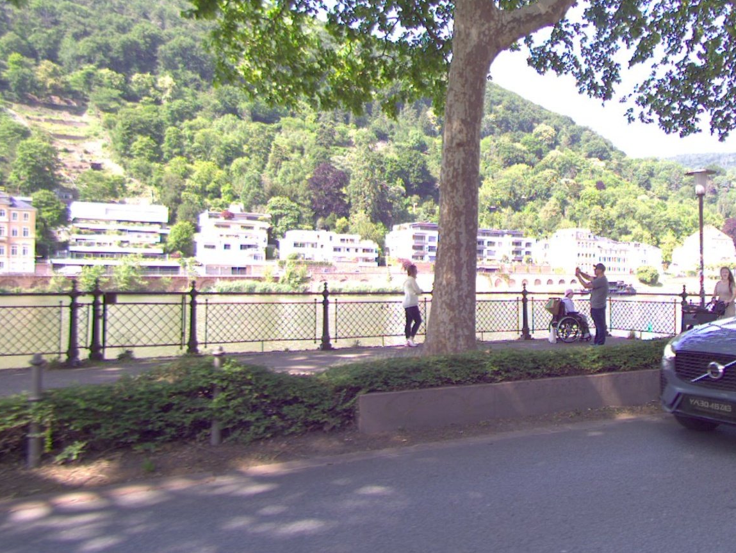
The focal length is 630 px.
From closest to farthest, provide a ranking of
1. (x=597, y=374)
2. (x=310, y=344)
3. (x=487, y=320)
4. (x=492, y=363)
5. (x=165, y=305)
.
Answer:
1. (x=492, y=363)
2. (x=597, y=374)
3. (x=165, y=305)
4. (x=310, y=344)
5. (x=487, y=320)

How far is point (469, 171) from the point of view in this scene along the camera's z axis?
864 centimetres

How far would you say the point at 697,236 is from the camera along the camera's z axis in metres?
12.9

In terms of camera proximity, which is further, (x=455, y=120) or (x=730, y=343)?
(x=455, y=120)

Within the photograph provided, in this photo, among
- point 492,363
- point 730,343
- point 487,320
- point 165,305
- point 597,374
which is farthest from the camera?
point 487,320

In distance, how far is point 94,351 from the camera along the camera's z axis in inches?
437

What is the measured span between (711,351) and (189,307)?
29.0 feet

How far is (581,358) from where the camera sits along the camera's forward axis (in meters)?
7.07

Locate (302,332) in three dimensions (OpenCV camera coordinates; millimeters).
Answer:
(-1232, 1043, 12652)

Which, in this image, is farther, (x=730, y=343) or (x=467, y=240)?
(x=467, y=240)

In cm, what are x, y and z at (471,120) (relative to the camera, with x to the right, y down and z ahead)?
(145, -208, 866)

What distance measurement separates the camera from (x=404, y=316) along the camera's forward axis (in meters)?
13.4

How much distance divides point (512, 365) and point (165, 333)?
23.1ft

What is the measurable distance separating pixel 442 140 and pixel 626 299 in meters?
8.72

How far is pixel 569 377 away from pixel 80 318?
8.02 m

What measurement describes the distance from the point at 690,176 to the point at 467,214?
711 centimetres

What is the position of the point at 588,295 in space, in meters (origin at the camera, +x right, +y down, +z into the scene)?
(4.64, 0.38, 12.74)

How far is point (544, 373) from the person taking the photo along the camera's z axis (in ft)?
22.3

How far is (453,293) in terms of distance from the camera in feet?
28.3

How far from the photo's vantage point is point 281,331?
12466mm

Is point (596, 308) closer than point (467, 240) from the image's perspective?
No

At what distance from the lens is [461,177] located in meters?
8.56

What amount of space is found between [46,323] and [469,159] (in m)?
6.83
